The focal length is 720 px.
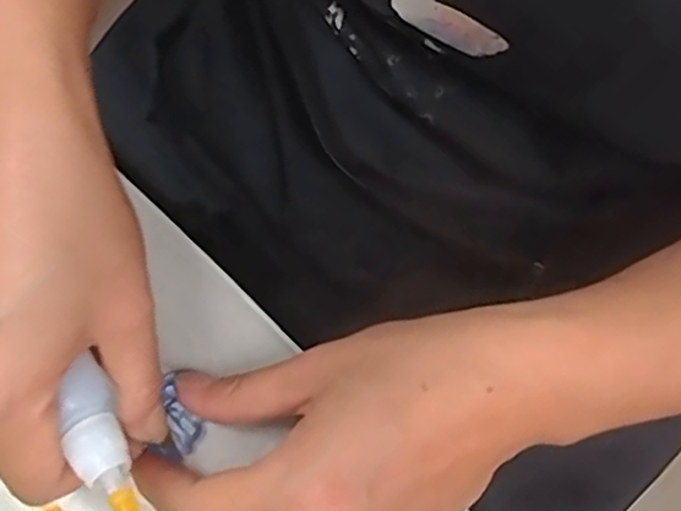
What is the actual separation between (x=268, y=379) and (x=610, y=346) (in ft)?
0.34

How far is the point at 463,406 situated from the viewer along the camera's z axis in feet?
0.69

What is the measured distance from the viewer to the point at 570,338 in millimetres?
215

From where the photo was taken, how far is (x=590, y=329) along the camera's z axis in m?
0.22

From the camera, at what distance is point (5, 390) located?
7.03 inches

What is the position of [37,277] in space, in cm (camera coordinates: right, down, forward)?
(-7.6, 0.5, 17.8)

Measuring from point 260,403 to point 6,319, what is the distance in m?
0.09

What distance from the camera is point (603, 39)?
0.653 ft

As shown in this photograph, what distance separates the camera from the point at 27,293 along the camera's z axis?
0.18 m

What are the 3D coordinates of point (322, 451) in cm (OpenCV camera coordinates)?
(-0.5, 5.2, 20.1)

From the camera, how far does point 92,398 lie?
0.664 ft

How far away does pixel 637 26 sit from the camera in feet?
0.62

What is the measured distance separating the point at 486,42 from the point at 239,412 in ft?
0.46

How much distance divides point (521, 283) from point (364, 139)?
4.51 inches

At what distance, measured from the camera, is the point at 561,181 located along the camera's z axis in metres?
0.30

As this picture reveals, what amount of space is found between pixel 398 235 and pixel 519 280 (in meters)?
0.07

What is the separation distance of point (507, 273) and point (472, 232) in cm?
3.2

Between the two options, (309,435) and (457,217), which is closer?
(309,435)

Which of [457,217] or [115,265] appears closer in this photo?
[115,265]

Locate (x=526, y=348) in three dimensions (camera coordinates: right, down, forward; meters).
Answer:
(0.053, 0.026, 0.214)
